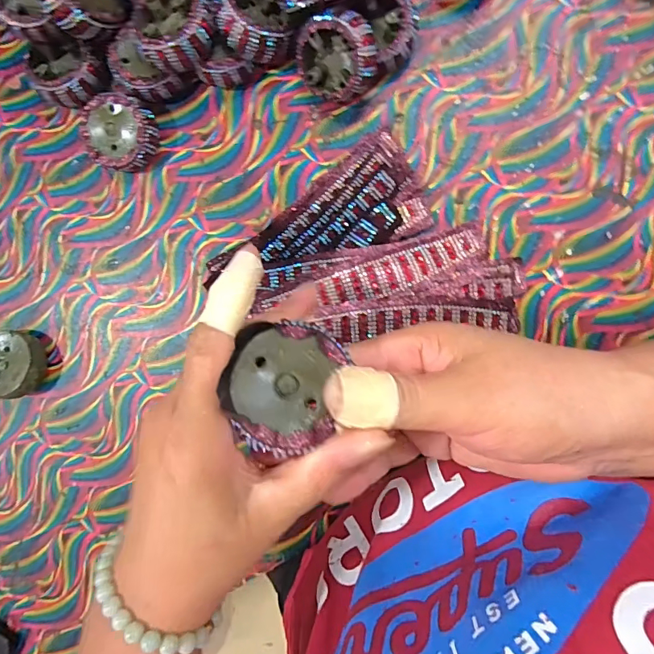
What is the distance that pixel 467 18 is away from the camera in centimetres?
31.0

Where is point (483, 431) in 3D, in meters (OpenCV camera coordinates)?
(0.060, 0.040, 0.175)

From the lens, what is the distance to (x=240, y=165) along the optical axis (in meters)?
0.334

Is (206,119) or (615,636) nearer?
(615,636)

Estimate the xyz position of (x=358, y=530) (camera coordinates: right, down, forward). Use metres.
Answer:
(0.020, 0.130, 0.294)

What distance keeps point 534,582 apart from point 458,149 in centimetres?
26.2

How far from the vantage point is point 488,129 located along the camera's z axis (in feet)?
1.026

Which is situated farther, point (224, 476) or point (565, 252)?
point (565, 252)

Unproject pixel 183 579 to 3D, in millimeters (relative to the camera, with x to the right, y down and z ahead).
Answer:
(-57, 99, 179)

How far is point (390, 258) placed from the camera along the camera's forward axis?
30.5 centimetres

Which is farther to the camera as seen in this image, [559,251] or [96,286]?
[96,286]

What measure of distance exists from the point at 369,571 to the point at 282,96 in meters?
0.321

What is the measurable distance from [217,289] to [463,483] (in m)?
0.182

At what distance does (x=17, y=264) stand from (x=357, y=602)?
0.350 meters

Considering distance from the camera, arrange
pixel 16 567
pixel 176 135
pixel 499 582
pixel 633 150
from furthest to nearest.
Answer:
pixel 16 567, pixel 176 135, pixel 633 150, pixel 499 582

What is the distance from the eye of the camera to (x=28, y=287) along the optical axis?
0.356m

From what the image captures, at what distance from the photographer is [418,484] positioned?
28.3 cm

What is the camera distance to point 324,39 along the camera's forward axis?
29.0 centimetres

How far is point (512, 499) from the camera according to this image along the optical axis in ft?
0.800

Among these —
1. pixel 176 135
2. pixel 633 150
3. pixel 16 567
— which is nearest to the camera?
pixel 633 150

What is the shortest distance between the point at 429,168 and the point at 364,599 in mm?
272

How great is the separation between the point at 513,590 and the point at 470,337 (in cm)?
10.6

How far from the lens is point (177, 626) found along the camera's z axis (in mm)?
189
